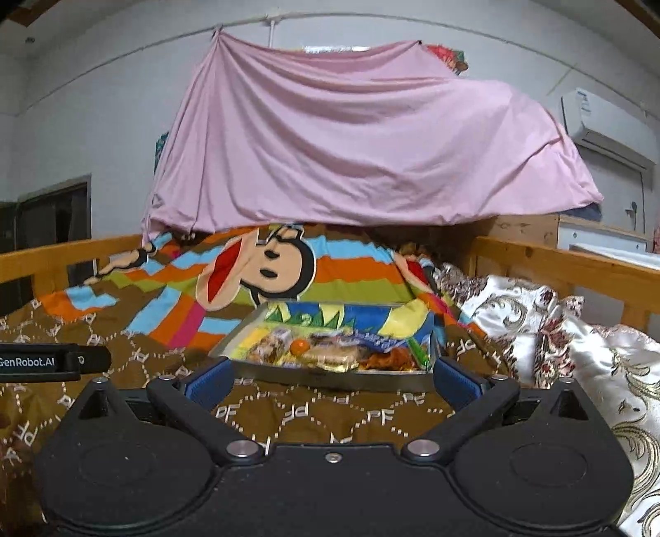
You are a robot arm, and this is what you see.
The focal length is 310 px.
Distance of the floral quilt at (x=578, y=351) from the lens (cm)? roughly 26.6 cm
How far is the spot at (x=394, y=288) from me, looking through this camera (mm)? roughly 693 mm
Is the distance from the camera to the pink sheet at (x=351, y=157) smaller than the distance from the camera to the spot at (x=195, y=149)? yes
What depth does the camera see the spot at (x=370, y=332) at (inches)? roughly 22.6 in
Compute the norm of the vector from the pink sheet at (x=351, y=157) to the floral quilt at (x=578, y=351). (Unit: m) roughly 0.792 m
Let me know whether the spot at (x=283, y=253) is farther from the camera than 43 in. no
